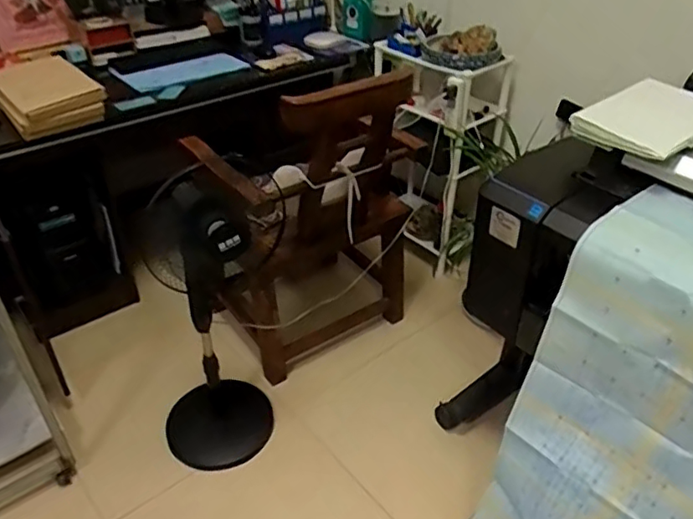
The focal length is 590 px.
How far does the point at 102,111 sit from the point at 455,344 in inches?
53.09

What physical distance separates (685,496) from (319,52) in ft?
5.473

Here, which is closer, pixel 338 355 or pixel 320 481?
pixel 320 481

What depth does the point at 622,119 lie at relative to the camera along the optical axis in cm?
125.9

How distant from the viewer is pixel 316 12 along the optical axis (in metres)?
2.211

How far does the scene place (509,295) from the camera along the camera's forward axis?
1372mm

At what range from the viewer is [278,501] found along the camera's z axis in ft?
5.498

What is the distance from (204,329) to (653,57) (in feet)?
5.213

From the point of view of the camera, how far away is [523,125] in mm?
2090

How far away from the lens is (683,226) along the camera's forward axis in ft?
3.696

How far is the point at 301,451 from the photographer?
1.779 meters

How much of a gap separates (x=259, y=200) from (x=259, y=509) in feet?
2.880

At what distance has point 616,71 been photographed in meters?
1.904

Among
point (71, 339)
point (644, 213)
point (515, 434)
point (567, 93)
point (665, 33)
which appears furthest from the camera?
point (71, 339)

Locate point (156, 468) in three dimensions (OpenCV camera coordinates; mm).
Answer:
(-563, 617, 1747)

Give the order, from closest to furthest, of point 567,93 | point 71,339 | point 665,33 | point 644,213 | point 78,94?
1. point 644,213
2. point 78,94
3. point 665,33
4. point 567,93
5. point 71,339

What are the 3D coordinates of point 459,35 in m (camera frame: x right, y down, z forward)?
(0.366, -0.722, 1.907)

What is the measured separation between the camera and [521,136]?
2093 millimetres

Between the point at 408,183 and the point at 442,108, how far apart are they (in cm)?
64.2

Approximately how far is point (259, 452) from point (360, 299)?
0.594 meters

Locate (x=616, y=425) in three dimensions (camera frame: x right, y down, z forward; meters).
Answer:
(0.554, 0.341, 1.214)

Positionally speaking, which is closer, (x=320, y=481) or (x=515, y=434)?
(x=515, y=434)

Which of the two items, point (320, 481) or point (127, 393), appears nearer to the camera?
point (320, 481)
